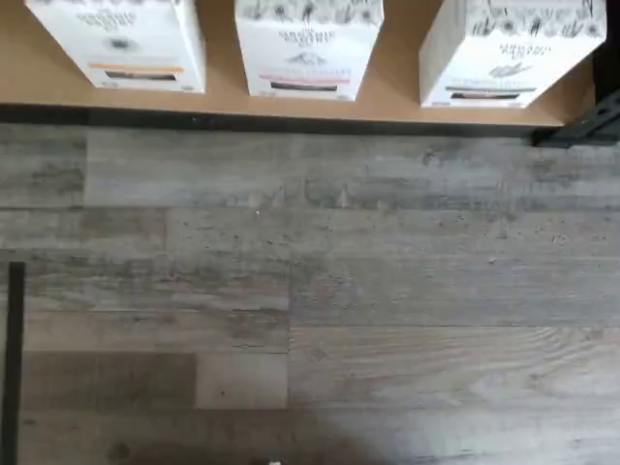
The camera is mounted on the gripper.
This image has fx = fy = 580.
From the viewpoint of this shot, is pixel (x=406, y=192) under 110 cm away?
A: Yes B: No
A: Yes
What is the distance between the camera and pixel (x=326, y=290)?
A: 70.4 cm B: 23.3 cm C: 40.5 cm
A: 70.4 cm
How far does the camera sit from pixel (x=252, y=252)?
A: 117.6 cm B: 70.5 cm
B: 70.5 cm
